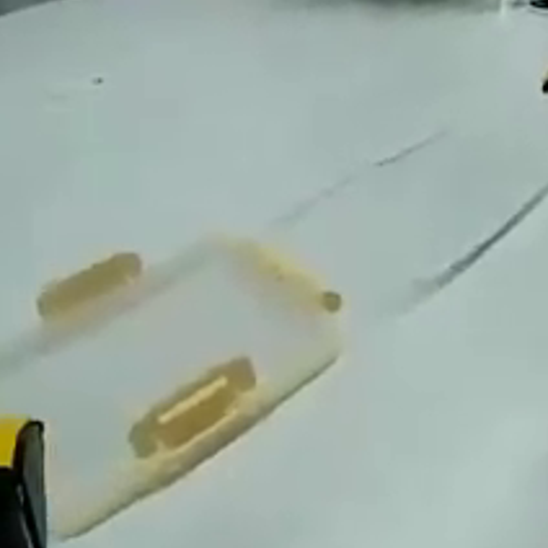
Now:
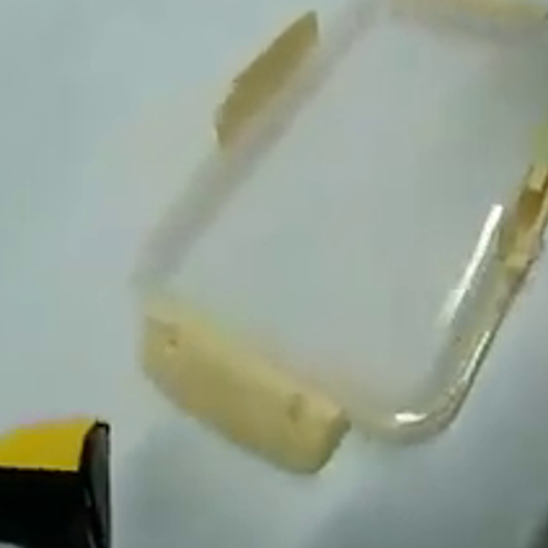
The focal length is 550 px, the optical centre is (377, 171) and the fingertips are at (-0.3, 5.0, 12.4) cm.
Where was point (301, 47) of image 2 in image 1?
[120, 274]
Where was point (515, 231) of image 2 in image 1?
[156, 448]
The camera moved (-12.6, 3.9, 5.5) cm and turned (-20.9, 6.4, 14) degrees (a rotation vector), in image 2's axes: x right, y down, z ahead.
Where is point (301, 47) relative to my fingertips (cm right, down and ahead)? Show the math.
In image 1: (120, 274)
Lens distortion: too large to triangulate
Estimated depth ≈ 20.1 cm
Right of the camera = (x - centre x) · depth / focal length = (301 - 377) · 20.1 / 550 = -2.8 cm
Down from the camera = (y - centre y) · depth / focal length = (47 - 171) · 20.1 / 550 = -4.5 cm
Offset = (right, down, depth) - fingertips = (-2.8, -4.5, 20.1) - (-0.3, 5.0, 12.4) = (-2.5, -9.5, 7.7) cm
Would the fingertips close on that exact spot? no
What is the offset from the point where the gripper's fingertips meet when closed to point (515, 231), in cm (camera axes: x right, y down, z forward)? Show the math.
In image 1: (156, 448)
Lens distortion: too large to triangulate
Estimated depth ≈ 14.9 cm
Right of the camera = (x - centre x) · depth / focal length = (515 - 377) · 14.9 / 550 = 3.7 cm
Down from the camera = (y - centre y) · depth / focal length = (231 - 171) · 14.9 / 550 = 1.6 cm
Offset = (right, down, depth) - fingertips = (3.7, 1.6, 14.9) - (-0.3, 5.0, 12.4) = (4.0, -3.4, 2.5) cm
Would the fingertips close on that exact spot? no
